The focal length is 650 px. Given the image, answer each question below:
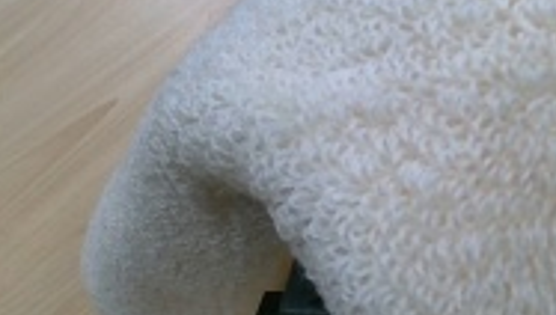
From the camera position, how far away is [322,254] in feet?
0.25

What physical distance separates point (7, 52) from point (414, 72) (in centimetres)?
33.7

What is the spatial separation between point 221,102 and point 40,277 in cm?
22.6

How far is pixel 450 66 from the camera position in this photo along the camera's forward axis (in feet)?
0.26

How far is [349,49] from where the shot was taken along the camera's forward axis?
3.29 inches

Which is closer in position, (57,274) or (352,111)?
(352,111)

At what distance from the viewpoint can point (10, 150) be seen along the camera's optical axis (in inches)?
13.04

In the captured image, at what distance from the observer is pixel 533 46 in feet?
0.25

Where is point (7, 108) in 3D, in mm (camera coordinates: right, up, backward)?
(-132, 23, -348)

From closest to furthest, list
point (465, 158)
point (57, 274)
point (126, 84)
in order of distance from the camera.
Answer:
1. point (465, 158)
2. point (57, 274)
3. point (126, 84)

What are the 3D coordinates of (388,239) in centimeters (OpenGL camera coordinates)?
(1.3, -1.0, -7.5)

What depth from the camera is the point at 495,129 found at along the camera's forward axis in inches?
2.94

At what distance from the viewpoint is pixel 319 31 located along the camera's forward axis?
8.6cm

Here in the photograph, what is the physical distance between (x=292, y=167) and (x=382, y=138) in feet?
0.04

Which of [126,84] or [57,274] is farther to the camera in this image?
[126,84]

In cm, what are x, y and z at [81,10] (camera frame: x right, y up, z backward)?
(-10.5, 8.0, -38.5)

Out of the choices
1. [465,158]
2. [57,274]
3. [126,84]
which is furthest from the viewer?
[126,84]

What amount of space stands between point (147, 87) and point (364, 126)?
0.28 m

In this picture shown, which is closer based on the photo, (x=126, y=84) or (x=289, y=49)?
(x=289, y=49)

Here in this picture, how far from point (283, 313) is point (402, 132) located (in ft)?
0.09

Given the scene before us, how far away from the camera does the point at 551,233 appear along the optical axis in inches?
2.79

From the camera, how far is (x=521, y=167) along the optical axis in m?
0.07

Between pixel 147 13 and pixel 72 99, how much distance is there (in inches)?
2.62
